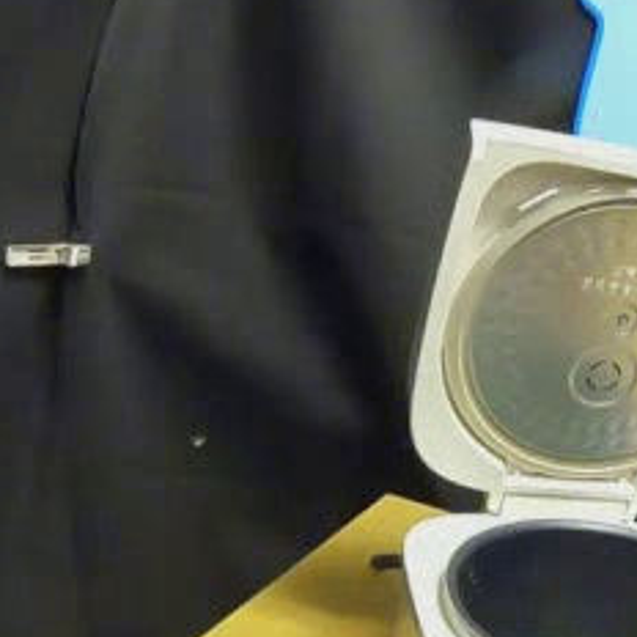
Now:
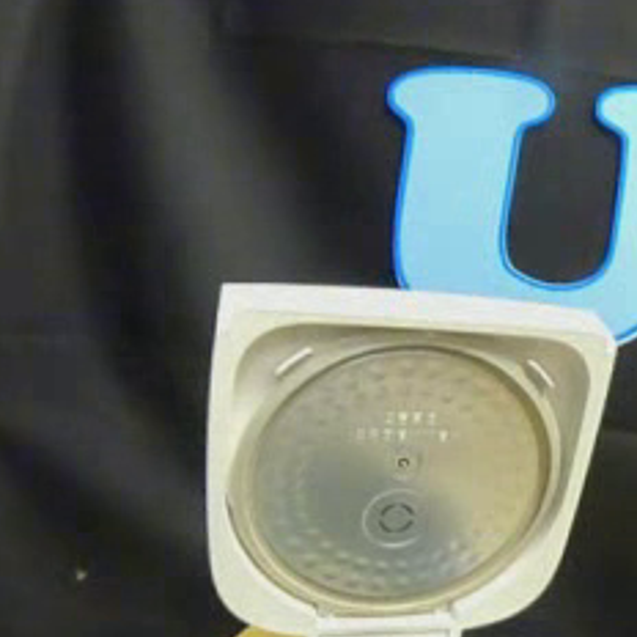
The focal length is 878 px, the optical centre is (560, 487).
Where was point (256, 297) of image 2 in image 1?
[509, 134]
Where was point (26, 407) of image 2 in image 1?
[164, 266]
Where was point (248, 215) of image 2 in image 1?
[424, 95]
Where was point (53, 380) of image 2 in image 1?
[197, 241]
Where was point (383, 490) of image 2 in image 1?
[596, 345]
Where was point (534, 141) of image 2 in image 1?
out of view
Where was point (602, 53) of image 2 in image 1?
out of view
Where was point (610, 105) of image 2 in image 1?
out of view
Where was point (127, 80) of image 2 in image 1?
out of view
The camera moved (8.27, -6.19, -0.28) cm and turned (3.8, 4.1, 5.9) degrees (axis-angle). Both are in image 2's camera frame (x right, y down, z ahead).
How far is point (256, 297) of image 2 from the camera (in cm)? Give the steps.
Match in image 1: (509, 134)
Lens distortion: too large to triangulate
Depth by eye ≈ 43.6 cm
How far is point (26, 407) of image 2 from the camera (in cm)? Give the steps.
Match in image 1: (164, 266)
Lens distortion: too large to triangulate
Depth by eye ≈ 83.6 cm
